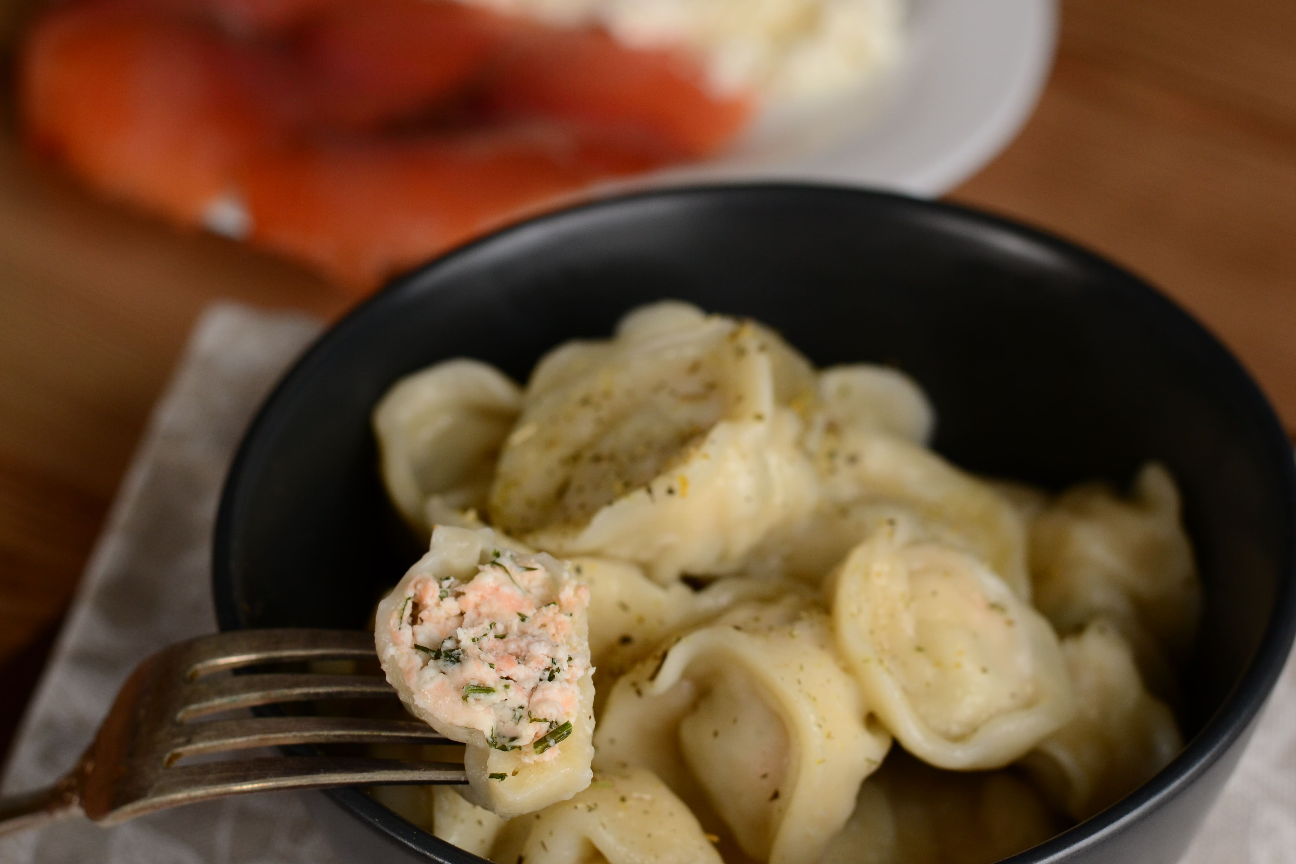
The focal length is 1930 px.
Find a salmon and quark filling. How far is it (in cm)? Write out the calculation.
Position in the image: (489, 643)
Edges: (424, 557), (561, 741)
Size in the image = sqrt((561 - 424)^2 + (741 - 557)^2) = 229 px
Real size: about 2.5 cm
Distance = focal length * real size / size in the image = 1930 * 2.5 / 229 = 21.1 cm
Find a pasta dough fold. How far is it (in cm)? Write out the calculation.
Position in the image: (946, 649)
Edges: (855, 548), (1032, 745)
Size in the image = sqrt((1032 - 855)^2 + (745 - 548)^2) = 265 px
Real size: about 3.5 cm
Distance = focal length * real size / size in the image = 1930 * 3.5 / 265 = 25.5 cm
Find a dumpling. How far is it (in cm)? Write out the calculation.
Position in the image: (659, 446)
Edges: (490, 495), (811, 399)
Size in the image = sqrt((811 - 490)^2 + (495 - 399)^2) = 335 px
Real size: about 4.8 cm
Distance = focal length * real size / size in the image = 1930 * 4.8 / 335 = 27.7 cm
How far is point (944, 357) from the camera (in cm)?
30.3
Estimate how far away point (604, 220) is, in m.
0.294
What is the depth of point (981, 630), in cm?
25.6
